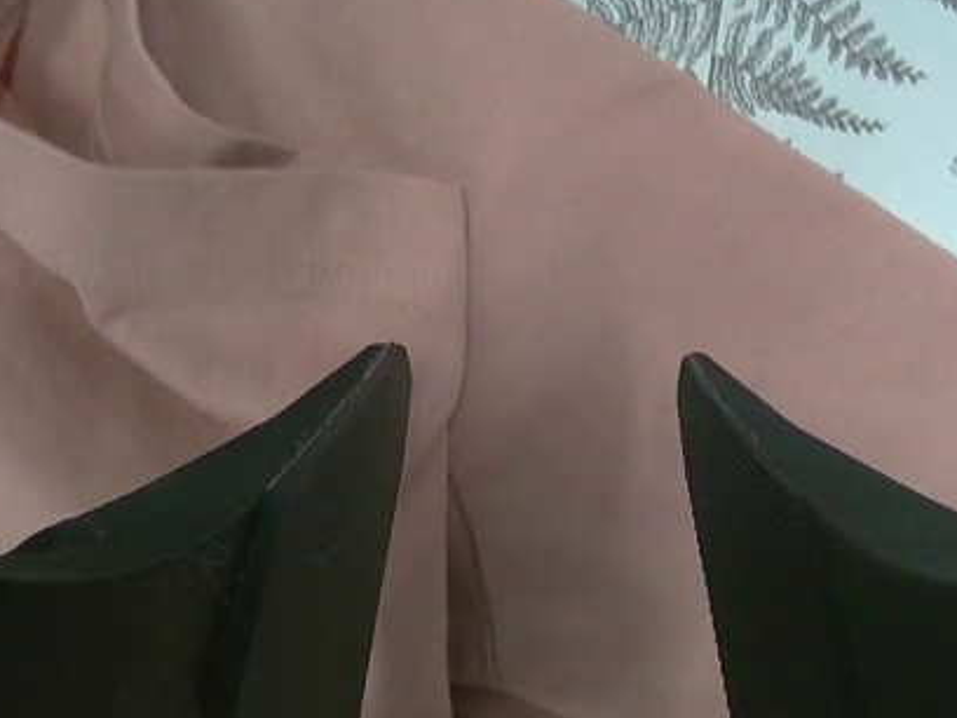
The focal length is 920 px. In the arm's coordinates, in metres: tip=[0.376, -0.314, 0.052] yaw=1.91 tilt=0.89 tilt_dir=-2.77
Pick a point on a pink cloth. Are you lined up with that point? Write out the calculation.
Pink cloth: pixel (299, 130)
Where the gripper would land if lowered straight down: (545, 350)
Gap right in the image ~ -0.049 m
Gap up in the image ~ 0.044 m
Image right, in the arm's axes = (cos(yaw), sin(yaw)) = (cos(1.91), sin(1.91)) = (-0.333, 0.943)
Image up, in the arm's axes = (-sin(yaw), cos(yaw)) = (-0.943, -0.333)
Move = gap right * image right + gap up * image up = -0.049 * (-0.333, 0.943) + 0.044 * (-0.943, -0.333) = (-0.025, -0.061) m
New position = tip + move = (0.376, -0.314) + (-0.025, -0.061) = (0.351, -0.375) m
Length of the move = sqrt((-0.025)**2 + (-0.061)**2) = 0.066 m
Lined up (within 0.02 m)? 0.066 >= 0.02, so no
